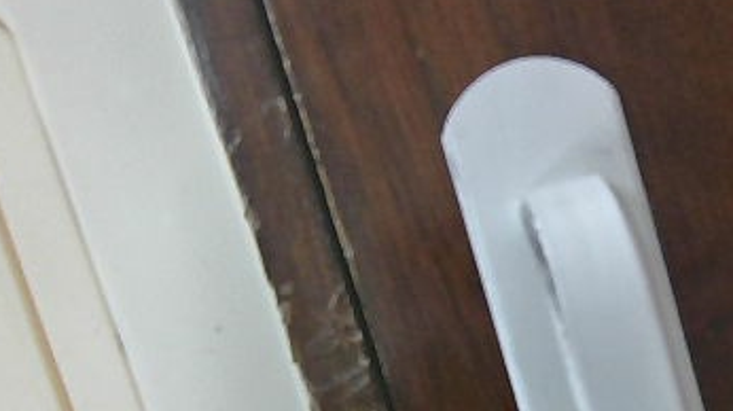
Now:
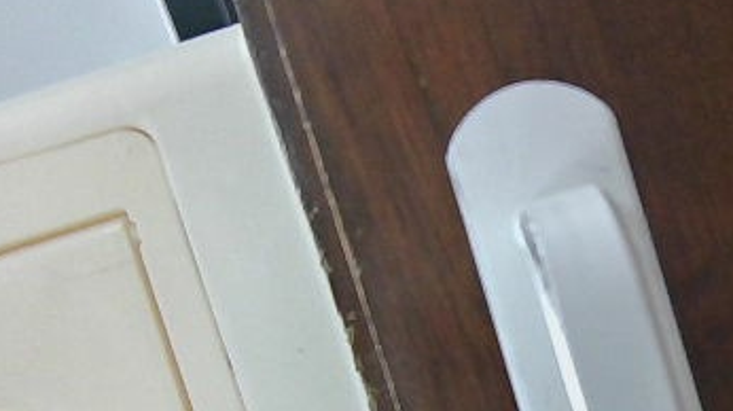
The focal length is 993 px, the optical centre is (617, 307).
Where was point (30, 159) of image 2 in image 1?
out of view
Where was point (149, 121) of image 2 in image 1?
[3, 5]
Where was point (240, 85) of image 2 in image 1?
out of view
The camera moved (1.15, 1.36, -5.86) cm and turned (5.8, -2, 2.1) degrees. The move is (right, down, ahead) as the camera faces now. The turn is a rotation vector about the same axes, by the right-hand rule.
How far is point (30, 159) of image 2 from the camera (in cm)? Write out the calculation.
In image 1: out of view, so can't triangulate
Estimated depth ≈ 22.4 cm
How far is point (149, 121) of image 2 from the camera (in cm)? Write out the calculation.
In image 1: (3, 5)
Lens distortion: small
With the camera's turn undone = (3, 5) rotated by (-5.8, 2, -2.1) degrees = (55, 138)
Shift in x = 55 - 149 = -94 px
Pixels from centre = 55 - 617 = -562 px
Depth = (focal length × move right - pixels from centre × move ahead) / shift = (993 × 1.15 - (-562) × (-5.86)) / (-94) = (1141.95 - 3293.32) / (-94) = -2151.37 / (-94) = 22.9 cm
